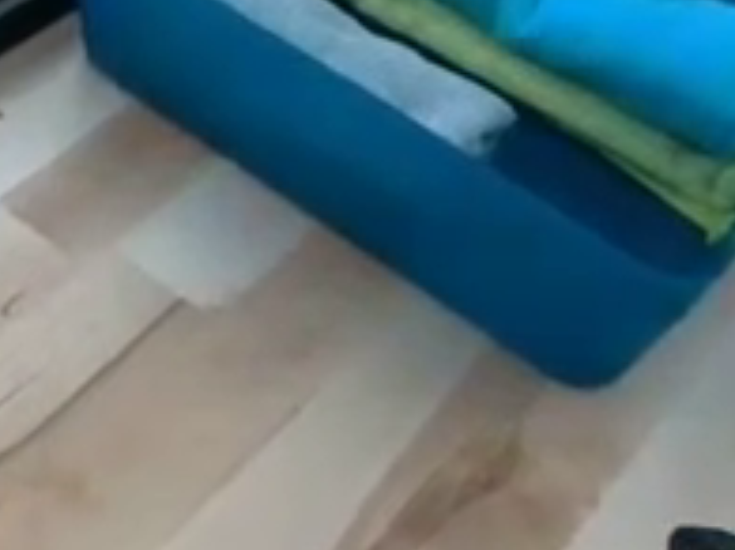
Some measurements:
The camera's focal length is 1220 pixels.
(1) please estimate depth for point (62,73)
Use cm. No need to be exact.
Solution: 45 cm
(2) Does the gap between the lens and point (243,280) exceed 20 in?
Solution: nope
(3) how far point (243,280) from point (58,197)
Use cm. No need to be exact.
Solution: 7 cm
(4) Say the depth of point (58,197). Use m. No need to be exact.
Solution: 0.41 m
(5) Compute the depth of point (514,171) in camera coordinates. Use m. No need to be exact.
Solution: 0.46 m
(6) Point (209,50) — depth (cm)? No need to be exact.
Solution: 41 cm
